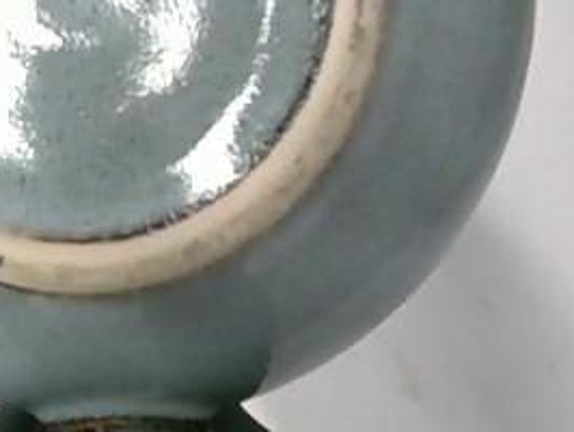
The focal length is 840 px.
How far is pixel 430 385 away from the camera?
0.30m

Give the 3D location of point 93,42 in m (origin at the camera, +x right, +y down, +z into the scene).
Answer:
(-0.019, -0.017, 0.083)

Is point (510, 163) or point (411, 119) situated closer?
point (411, 119)

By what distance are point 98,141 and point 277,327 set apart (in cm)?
2.8

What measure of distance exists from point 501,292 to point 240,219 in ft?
0.77

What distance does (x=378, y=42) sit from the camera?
0.09 metres

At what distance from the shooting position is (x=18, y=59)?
8.1 centimetres

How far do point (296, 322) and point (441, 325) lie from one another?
0.22m

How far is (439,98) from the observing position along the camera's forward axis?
9.2 centimetres

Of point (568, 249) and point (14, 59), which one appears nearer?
point (14, 59)

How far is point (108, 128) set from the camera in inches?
3.27

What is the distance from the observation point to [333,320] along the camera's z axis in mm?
95

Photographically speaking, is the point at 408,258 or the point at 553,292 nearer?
the point at 408,258

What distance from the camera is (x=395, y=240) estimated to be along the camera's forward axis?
3.73 inches

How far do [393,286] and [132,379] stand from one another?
31 millimetres

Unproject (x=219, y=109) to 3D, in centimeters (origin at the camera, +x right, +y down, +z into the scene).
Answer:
(-0.7, -1.1, 8.5)

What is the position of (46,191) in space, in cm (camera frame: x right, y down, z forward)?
(-2.4, -0.3, 8.1)

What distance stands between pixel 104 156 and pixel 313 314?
2.9 cm

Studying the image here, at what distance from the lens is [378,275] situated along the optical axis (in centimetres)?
9.5

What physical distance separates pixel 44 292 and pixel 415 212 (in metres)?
0.04

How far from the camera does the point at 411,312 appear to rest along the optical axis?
0.31 metres
